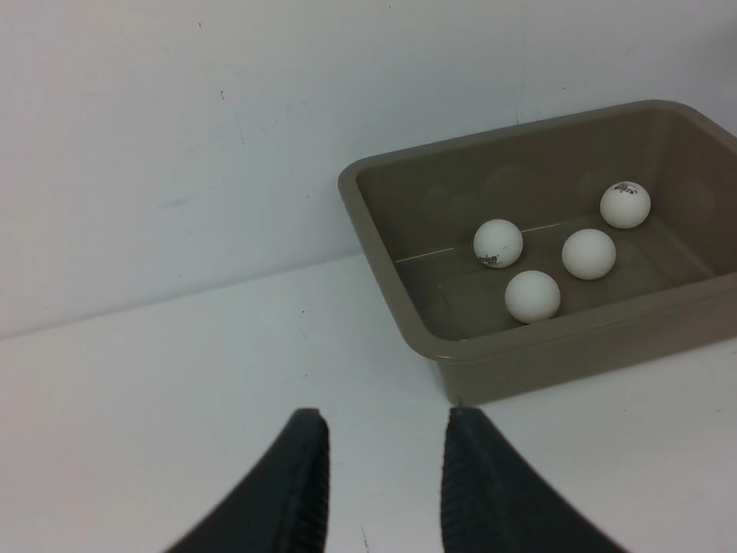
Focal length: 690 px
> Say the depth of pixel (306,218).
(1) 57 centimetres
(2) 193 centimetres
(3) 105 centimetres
1
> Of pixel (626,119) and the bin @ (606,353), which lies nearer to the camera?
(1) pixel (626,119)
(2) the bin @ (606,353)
2
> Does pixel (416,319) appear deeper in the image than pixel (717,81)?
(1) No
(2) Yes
1
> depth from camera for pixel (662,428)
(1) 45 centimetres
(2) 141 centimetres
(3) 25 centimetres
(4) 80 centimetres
1
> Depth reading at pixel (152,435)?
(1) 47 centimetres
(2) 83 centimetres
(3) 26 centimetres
1
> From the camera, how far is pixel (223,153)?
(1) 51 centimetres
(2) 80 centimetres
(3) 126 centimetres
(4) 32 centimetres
1
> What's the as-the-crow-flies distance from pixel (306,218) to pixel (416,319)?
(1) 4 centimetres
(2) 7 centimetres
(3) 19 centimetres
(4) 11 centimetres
3
